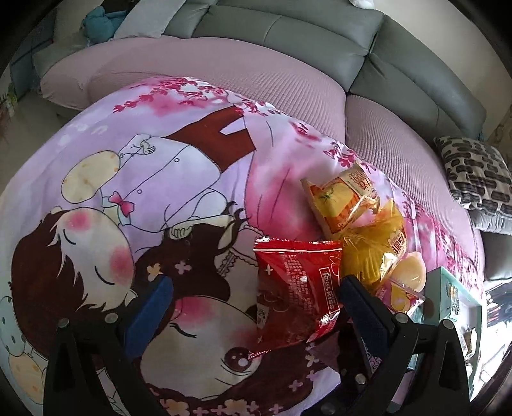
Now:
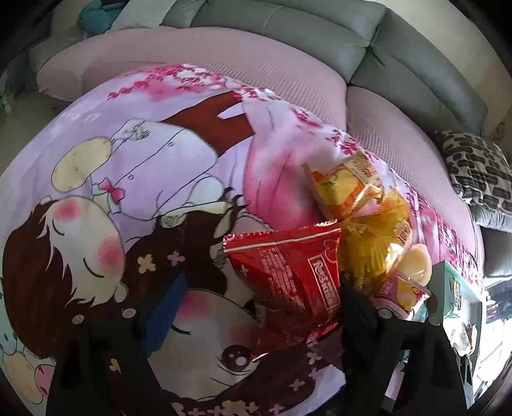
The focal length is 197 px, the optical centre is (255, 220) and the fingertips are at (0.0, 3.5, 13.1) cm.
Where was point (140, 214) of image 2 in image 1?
[148, 227]
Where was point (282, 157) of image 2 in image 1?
[281, 172]
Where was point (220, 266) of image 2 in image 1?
[224, 274]
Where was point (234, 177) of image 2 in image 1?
[236, 192]
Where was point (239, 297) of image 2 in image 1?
[242, 302]
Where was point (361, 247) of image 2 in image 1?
[357, 257]
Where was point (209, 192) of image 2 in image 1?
[213, 206]
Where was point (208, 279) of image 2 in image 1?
[213, 287]
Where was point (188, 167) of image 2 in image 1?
[193, 182]
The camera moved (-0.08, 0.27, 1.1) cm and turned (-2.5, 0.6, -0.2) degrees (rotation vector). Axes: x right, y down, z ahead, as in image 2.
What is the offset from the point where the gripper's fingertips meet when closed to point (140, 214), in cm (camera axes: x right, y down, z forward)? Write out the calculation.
In image 1: (148, 227)
Lens distortion: too large to triangulate
Estimated depth ≈ 11.8 cm
Right of the camera ≈ -7.9 cm
Down from the camera ≈ -0.4 cm
From the fingertips = (right, down, depth) - fingertips = (-7.9, -0.4, 11.8) - (0.0, 3.5, 13.1) = (-7.9, -3.9, -1.3) cm
Would closing now pinch that exact spot? no
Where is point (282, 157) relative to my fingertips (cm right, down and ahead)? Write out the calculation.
In image 1: (281, 172)
Lens distortion: small
With the camera's turn undone = (281, 172) rotated by (2.5, -0.6, 0.2) degrees = (279, 163)
Disparity in y = 163 - 157 = 6 px, too small to triangulate
Estimated depth ≈ 17.2 cm
Right of the camera ≈ 2.4 cm
Down from the camera ≈ -5.7 cm
From the fingertips = (right, down, depth) - fingertips = (2.4, -5.7, 17.2) - (0.0, 3.5, 13.1) = (2.4, -9.2, 4.1) cm
Would closing now pinch that exact spot? no
